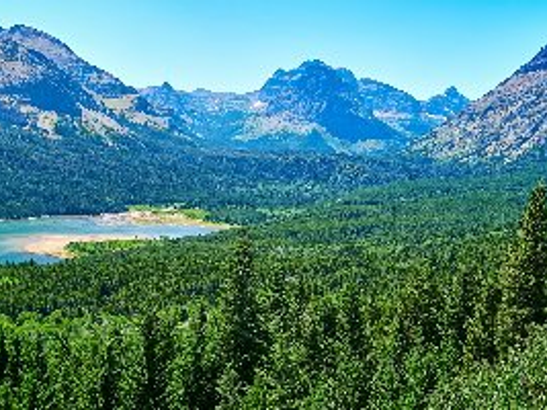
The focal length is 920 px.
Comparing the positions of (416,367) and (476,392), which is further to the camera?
(416,367)

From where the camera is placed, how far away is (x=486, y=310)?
258ft

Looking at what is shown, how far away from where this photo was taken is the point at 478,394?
44.3 meters

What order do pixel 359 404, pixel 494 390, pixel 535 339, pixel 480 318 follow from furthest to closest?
1. pixel 480 318
2. pixel 359 404
3. pixel 535 339
4. pixel 494 390

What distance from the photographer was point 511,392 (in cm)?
3840

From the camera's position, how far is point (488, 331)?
76816mm

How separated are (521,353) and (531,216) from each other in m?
21.9

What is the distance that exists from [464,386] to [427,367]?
2217 centimetres

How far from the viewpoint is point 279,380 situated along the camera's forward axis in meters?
75.6

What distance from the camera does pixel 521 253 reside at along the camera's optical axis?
69.4 meters

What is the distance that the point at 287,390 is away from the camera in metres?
73.2

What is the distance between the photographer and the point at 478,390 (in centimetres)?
4465

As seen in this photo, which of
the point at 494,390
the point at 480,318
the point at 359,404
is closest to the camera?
the point at 494,390

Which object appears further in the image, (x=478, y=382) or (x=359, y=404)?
(x=359, y=404)

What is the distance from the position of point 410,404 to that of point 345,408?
807cm

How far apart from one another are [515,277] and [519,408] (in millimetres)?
35013

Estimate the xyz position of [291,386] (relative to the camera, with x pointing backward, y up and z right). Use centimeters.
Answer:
(-7449, -1468, 152)

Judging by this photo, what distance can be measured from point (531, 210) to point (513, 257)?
4.17 meters

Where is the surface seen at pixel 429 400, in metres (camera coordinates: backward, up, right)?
(-55.09, -11.73, 9.36)

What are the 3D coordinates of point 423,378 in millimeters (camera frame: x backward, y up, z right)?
(-66328, -12497, 10820)

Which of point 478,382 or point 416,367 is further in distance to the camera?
point 416,367

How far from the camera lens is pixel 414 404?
190 feet

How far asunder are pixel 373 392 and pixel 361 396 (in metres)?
1.14
